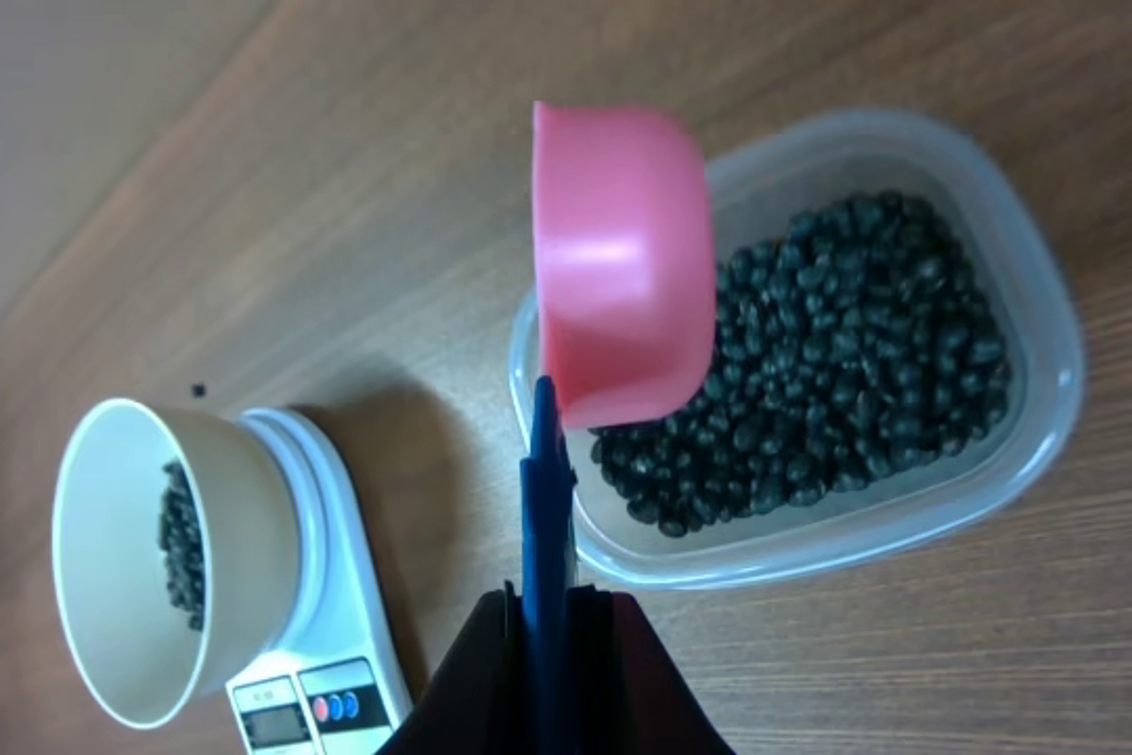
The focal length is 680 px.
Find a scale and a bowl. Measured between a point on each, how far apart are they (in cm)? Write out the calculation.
Scale: at (321, 701), depth ≈ 38.6 cm
Bowl: at (154, 663), depth ≈ 38.2 cm
Gap in the image plane ≈ 9.7 cm
Depth gap = 38.6 − 38.2 = 0.4 cm
Distance = √(gap in the image plane² + depth gap²) = √(9.7² + 0.4²) = 9.7 cm
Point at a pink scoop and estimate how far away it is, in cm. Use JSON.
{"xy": [623, 233], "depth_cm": 12.1}
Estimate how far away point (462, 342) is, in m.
0.355
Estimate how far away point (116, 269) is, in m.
0.568
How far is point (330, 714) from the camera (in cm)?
38.4
